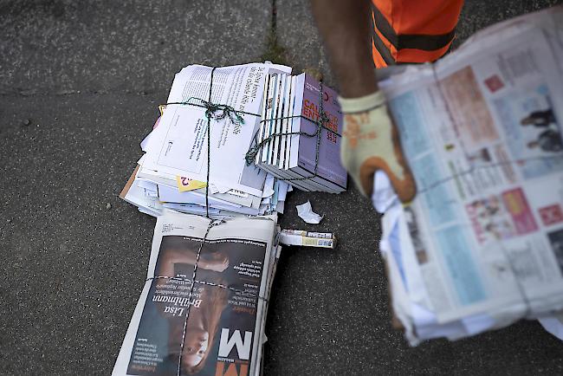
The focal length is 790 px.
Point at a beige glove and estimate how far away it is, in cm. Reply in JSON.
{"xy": [373, 145], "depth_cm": 116.2}
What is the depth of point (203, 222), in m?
1.587
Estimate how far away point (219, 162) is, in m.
1.575
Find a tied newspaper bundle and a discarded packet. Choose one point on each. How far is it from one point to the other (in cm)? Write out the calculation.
Tied newspaper bundle: at (207, 146), depth ≈ 158.5 cm
Discarded packet: at (307, 238), depth ≈ 158.5 cm
Difference in the image plane ≈ 27.4 cm
Depth difference = 158.5 - 158.5 = 0.0 cm
Straight-line distance = sqrt(difference in the image plane^2 + depth difference^2) = sqrt(27.4^2 + 0.0^2) = 27.4 cm
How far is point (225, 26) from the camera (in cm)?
185.0
